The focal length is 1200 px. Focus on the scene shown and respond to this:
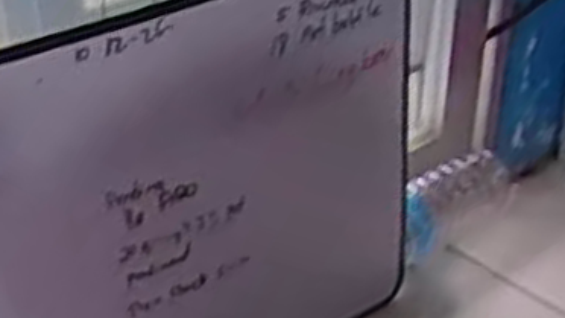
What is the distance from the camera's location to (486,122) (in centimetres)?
103.2

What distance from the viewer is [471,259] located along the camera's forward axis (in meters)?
0.968

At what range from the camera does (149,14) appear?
680 millimetres

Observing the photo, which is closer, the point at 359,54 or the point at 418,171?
the point at 359,54

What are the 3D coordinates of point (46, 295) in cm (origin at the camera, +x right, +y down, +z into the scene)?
(-14.4, 8.4, 72.5)

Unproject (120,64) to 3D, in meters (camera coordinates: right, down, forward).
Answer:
(-0.094, -0.055, 0.690)

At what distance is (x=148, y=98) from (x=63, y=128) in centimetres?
6.5

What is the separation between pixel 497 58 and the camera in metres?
0.990

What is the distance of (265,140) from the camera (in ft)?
2.682

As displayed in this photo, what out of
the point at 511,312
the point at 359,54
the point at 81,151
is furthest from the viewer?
the point at 511,312

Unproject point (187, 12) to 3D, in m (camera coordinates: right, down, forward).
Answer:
(-0.055, -0.084, 0.688)

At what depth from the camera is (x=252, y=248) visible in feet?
2.656

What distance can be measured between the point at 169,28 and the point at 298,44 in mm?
110

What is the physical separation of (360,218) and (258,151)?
0.399 feet

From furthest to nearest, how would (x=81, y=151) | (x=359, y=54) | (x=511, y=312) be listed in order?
(x=511, y=312)
(x=359, y=54)
(x=81, y=151)

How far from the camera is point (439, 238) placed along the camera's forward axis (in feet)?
3.126

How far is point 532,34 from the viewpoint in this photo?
3.213ft

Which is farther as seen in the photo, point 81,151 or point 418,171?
point 418,171

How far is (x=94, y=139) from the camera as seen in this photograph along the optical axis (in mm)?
702

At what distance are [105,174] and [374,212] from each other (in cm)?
26.2

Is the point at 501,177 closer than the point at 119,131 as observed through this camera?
No

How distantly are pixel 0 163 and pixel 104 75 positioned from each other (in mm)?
78

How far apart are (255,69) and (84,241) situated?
154 mm
